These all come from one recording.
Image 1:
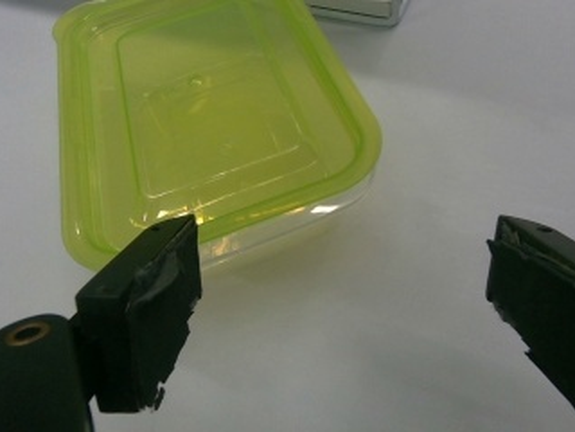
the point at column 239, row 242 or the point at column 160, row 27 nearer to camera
the point at column 239, row 242

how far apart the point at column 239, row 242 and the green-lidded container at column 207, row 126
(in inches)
2.8 in

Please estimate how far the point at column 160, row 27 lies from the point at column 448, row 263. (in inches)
8.7 in

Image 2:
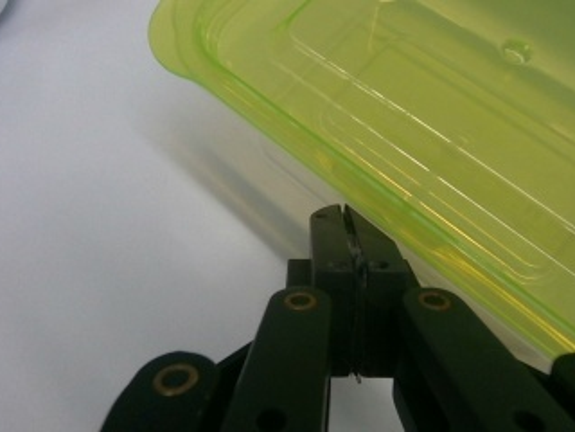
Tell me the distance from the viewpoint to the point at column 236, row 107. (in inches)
5.7 in

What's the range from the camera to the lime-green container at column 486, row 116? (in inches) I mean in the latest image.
5.5 in

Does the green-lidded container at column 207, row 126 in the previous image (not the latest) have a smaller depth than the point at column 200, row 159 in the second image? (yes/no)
no

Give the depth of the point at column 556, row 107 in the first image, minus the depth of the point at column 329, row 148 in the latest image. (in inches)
2.4 in

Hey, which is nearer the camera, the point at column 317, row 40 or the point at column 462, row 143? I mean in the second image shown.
the point at column 462, row 143

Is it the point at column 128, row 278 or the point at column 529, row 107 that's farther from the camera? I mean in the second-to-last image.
the point at column 529, row 107

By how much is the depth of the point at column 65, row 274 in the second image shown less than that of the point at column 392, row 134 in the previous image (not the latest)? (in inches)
2.2 in

